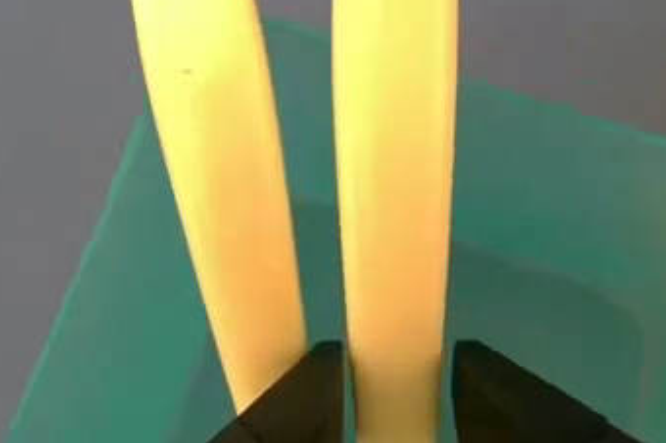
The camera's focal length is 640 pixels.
What does the arm have to do, in the gripper's frame, to bring its fingertips to the cream utensil seen at (x=390, y=230)?
a: left 0.1 inches, down 1.2 inches, back 0.7 inches
b: left 0.1 inches, up 1.2 inches, back 0.7 inches
Answer:
b
